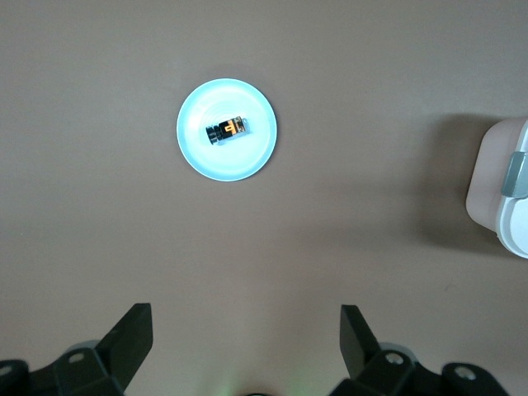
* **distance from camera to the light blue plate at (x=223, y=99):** 59 cm
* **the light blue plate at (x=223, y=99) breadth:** 19 cm
